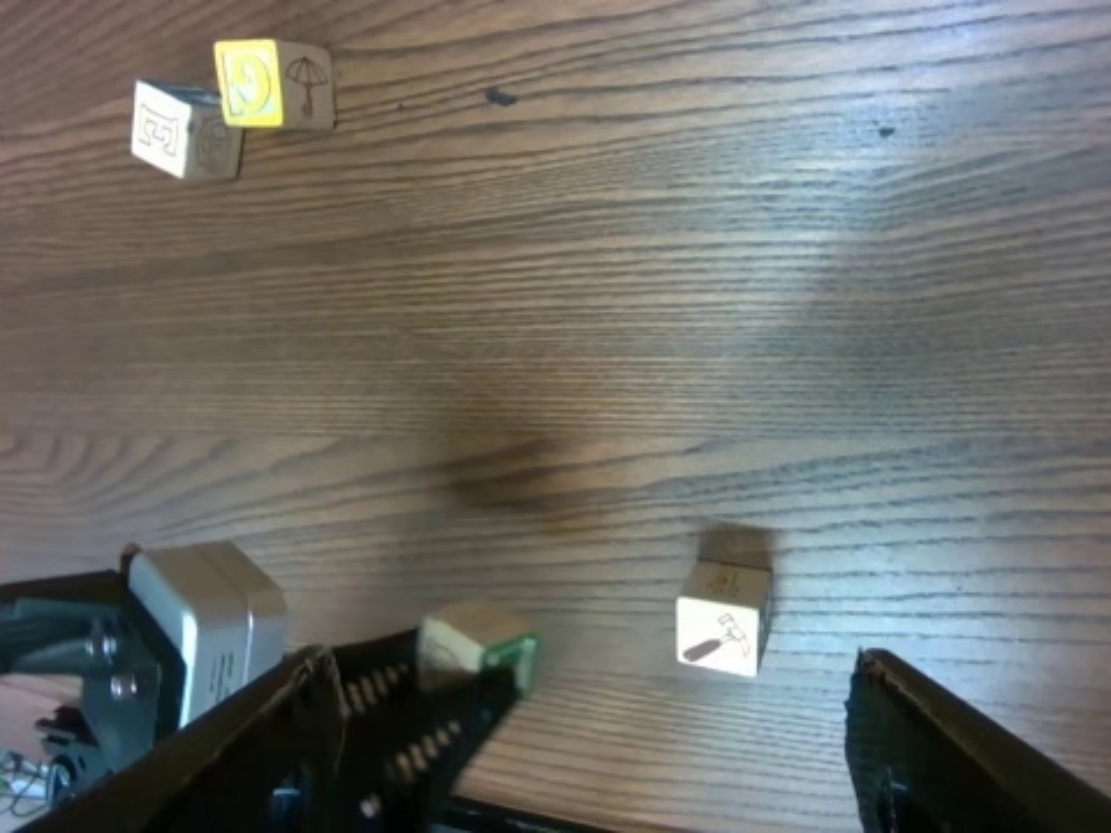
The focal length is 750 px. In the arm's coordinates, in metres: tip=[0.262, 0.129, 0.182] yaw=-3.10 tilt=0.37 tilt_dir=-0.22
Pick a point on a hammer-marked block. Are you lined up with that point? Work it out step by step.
Hammer-marked block: pixel (276, 72)
Spot straight below the gripper: (785, 347)
Offset right in the picture ≈ -0.185 m
Offset up in the picture ≈ 0.092 m
Picture right, in the arm's axes = (cos(yaw), sin(yaw)) = (cos(-3.10), sin(-3.10)) = (-0.999, -0.042)
Picture up, in the arm's axes = (-sin(yaw), cos(yaw)) = (0.042, -0.999)
Move = offset right × picture right + offset up × picture up = -0.185 × (-0.999, -0.042) + 0.092 × (0.042, -0.999) = (0.189, -0.084) m
New position = tip + move = (0.262, 0.129) + (0.189, -0.084) = (0.451, 0.045) m
Distance to move = √(0.189² + (-0.084)²) = 0.207 m
Lined up (within 0.02 m)? 0.207 ≥ 0.02, so no
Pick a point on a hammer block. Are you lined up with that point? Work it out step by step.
Hammer block: pixel (723, 605)
Spot straight below the gripper: (785, 347)
Offset right in the picture ≈ -0.011 m
Offset up in the picture ≈ -0.090 m
Picture right, in the arm's axes = (cos(yaw), sin(yaw)) = (cos(-3.10), sin(-3.10)) = (-0.999, -0.042)
Picture up, in the arm's axes = (-sin(yaw), cos(yaw)) = (0.042, -0.999)
Move = offset right × picture right + offset up × picture up = -0.011 × (-0.999, -0.042) + (-0.090) × (0.042, -0.999) = (0.007, 0.090) m
New position = tip + move = (0.262, 0.129) + (0.007, 0.090) = (0.269, 0.219) m
Distance to move = √(0.007² + 0.090²) = 0.090 m
Lined up (within 0.02 m)? 0.090 ≥ 0.02, so no
